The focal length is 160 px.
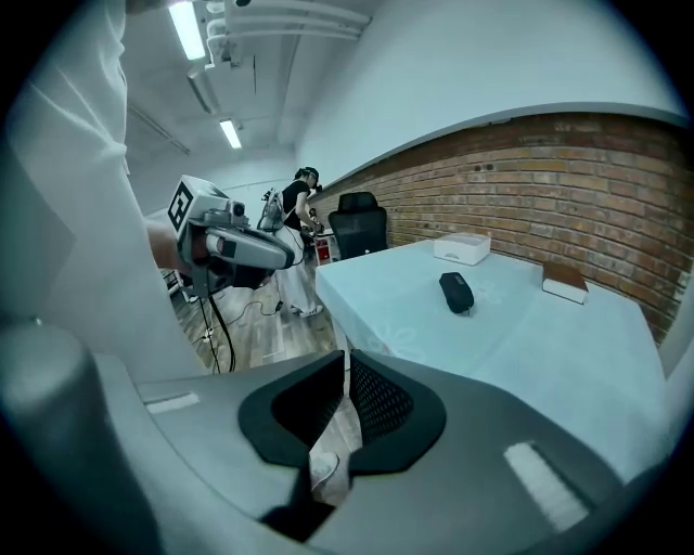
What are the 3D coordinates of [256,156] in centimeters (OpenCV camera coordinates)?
(-235.5, -292.3, 340.2)

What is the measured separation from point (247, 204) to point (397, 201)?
384.5 cm

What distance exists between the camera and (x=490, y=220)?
0.69m

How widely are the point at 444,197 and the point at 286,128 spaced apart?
396.5cm

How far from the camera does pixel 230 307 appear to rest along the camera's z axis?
6.262 ft

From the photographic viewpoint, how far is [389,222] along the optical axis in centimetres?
149.3

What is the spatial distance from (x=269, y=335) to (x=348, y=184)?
2.00m

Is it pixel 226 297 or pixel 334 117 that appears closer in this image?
pixel 334 117

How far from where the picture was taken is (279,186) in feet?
12.52

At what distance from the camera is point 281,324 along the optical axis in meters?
1.53

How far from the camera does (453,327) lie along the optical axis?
0.31 metres

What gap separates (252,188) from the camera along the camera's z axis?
3541 millimetres

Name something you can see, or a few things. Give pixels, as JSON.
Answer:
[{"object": "glasses case", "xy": [457, 292]}]

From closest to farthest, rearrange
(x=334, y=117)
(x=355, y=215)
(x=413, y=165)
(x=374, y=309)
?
(x=374, y=309) < (x=413, y=165) < (x=355, y=215) < (x=334, y=117)

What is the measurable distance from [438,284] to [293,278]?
4.222 ft

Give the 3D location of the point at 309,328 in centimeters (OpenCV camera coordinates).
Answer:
(-35.6, 55.0, 145.3)

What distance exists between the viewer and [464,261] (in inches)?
23.41

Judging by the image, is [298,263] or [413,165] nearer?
[413,165]
